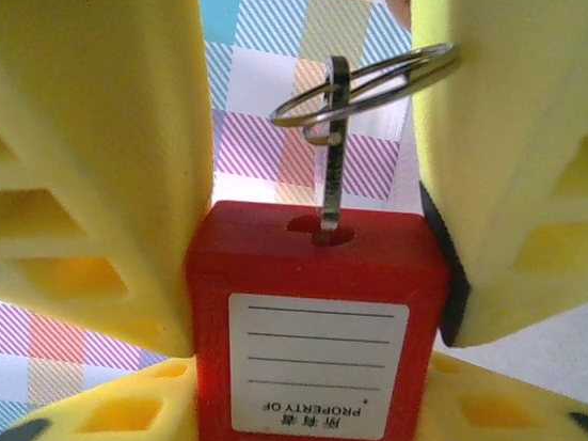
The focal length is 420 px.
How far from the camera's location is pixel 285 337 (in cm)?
6.3

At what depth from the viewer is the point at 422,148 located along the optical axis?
0.236 feet

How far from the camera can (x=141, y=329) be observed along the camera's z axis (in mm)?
63

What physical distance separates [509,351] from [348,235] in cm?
25.4

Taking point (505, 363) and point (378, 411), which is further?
point (505, 363)

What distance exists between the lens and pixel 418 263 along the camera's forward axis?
0.060 metres

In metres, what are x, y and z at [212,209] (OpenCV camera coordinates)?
(-0.014, -0.002, 0.072)

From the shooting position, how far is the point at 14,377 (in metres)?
0.695

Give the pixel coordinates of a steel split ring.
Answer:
(367, 84)

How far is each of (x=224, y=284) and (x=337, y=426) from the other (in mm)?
33

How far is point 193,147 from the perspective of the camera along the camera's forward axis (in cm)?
6.3

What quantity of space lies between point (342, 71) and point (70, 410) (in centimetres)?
6.6

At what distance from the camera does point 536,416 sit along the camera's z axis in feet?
0.206

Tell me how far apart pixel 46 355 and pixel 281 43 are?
611 mm

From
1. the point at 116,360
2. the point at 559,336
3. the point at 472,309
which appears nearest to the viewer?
the point at 472,309

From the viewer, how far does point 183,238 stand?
61mm

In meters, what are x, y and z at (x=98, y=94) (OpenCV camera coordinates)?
(-0.018, -0.012, 0.040)
